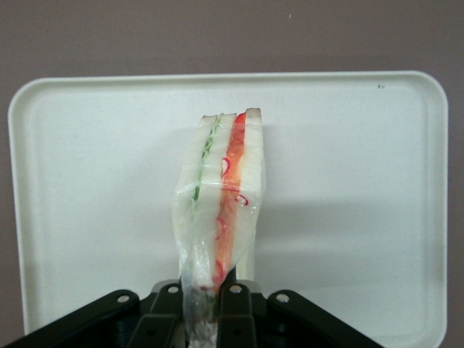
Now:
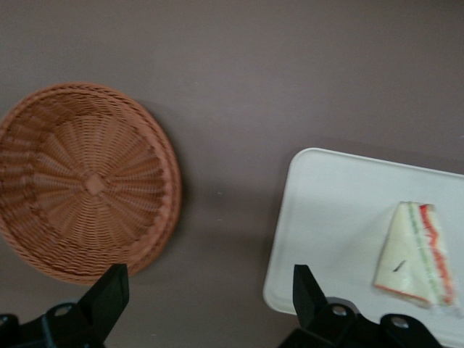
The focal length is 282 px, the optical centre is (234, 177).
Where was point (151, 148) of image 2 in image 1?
out of view
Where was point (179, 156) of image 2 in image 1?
out of view
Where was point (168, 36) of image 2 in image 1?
out of view
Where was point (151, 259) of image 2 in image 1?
out of view
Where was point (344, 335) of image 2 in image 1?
on the gripper
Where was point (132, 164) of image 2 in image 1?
out of view
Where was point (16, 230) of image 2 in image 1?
out of view
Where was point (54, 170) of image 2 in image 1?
out of view
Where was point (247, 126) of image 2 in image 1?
out of view
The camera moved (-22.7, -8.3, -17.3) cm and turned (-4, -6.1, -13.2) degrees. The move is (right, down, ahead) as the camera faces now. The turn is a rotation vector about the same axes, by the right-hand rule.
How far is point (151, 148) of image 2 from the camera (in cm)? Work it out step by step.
Same point in image 1: out of view, so can't triangulate
Depth ~ 42.0 cm
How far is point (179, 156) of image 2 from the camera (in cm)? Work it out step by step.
Same point in image 1: out of view, so can't triangulate
Depth ~ 43.8 cm
